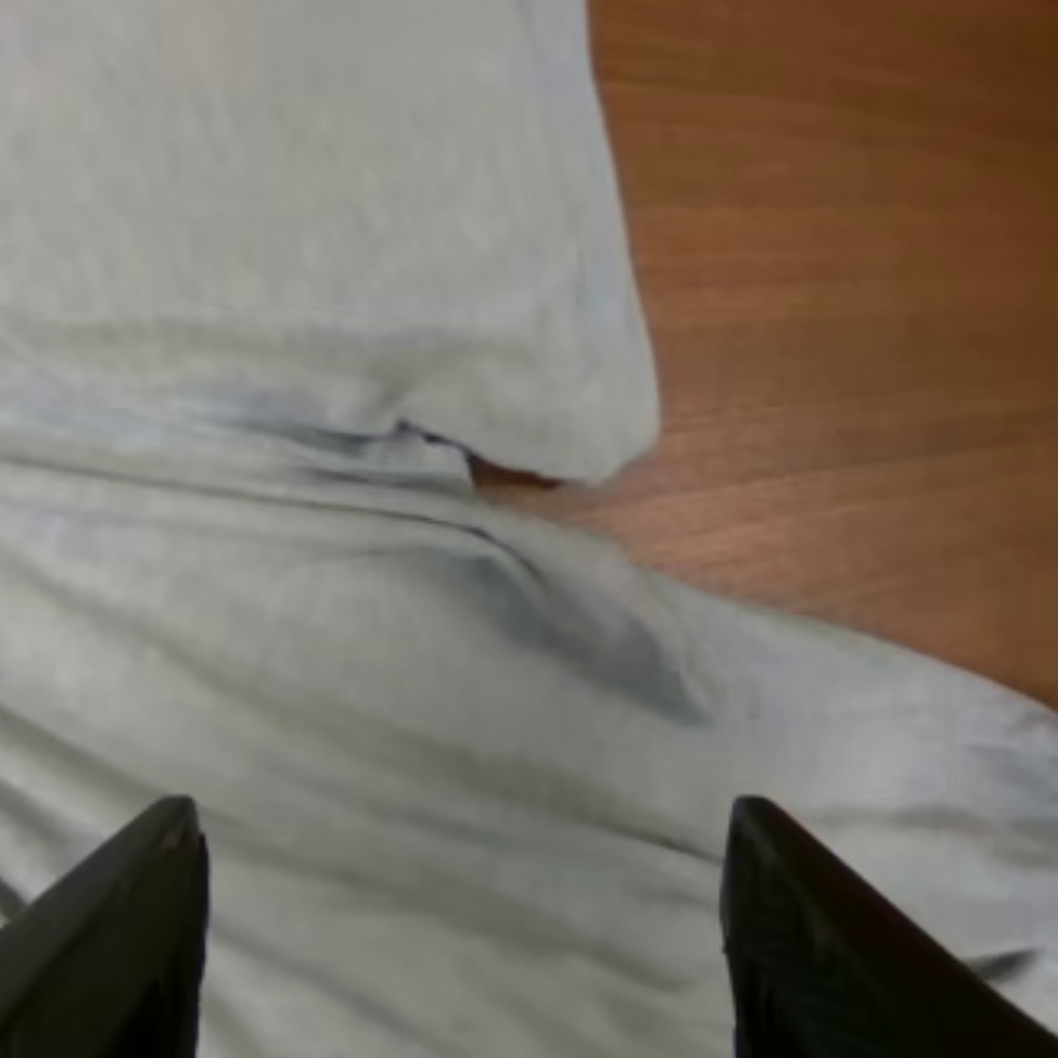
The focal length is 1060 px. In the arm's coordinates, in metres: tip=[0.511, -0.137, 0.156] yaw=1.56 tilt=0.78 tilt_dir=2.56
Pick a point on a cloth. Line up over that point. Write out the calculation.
Cloth: pixel (27, 239)
Where the gripper would land: (128, 732)
Gap right in the image ≈ -0.029 m
Gap up in the image ≈ 0.111 m
Image right, in the arm's axes = (cos(yaw), sin(yaw)) = (cos(1.56), sin(1.56)) = (0.011, 1.000)
Image up, in the arm's axes = (-sin(yaw), cos(yaw)) = (-1.000, 0.011)
Move = gap right · image right + gap up · image up = -0.029 · (0.011, 1.000) + 0.111 · (-1.000, 0.011) = (-0.111, -0.028) m
Target = tip + move = (0.511, -0.137) + (-0.111, -0.028) = (0.400, -0.165) m
Length of the move = √((-0.111)² + (-0.028)²) = 0.114 m
Lined up before the move (within 0.02 m)? 0.114 ≥ 0.02, so no
